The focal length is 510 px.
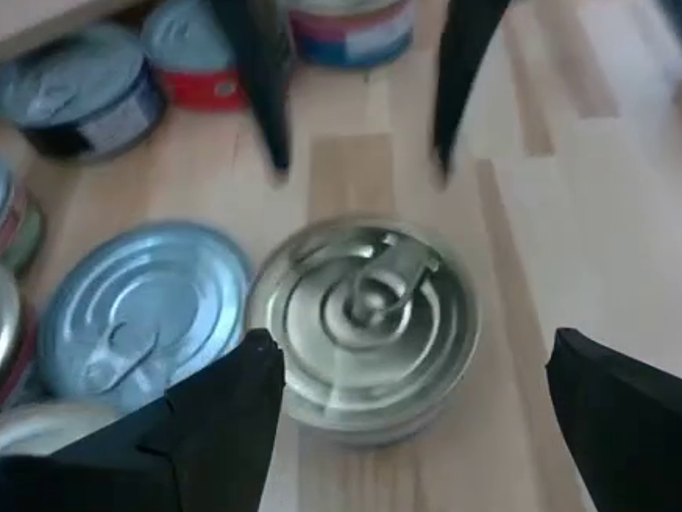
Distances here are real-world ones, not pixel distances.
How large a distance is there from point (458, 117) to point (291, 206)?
0.124m

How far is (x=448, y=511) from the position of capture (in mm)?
183

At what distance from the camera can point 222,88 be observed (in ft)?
0.981

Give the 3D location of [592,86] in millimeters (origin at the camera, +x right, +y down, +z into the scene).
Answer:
(150, -101, 295)

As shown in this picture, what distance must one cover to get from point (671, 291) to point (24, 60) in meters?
0.372

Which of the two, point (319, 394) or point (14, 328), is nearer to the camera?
point (319, 394)

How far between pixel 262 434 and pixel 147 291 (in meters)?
0.141

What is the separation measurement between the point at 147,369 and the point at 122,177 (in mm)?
143

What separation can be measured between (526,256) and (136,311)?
6.89 inches

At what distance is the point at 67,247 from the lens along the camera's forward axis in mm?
271

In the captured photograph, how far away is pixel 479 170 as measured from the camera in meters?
0.269

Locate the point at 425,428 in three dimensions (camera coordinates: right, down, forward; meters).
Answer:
(0.034, 0.069, 0.200)

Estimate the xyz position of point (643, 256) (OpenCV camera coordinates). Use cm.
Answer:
(14.3, 0.0, 23.0)

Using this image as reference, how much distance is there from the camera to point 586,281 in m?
0.226

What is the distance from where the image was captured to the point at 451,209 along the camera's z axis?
0.257m

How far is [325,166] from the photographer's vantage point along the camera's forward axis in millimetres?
282

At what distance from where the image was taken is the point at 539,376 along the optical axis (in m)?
0.206

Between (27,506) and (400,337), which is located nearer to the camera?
(27,506)

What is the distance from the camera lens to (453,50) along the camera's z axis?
158 mm

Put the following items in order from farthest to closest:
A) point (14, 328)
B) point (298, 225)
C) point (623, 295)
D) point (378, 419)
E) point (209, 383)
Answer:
point (298, 225), point (623, 295), point (14, 328), point (378, 419), point (209, 383)

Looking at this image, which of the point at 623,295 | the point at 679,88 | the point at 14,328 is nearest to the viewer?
the point at 14,328

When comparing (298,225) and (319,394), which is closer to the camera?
(319,394)

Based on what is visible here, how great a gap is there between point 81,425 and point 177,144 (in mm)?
180
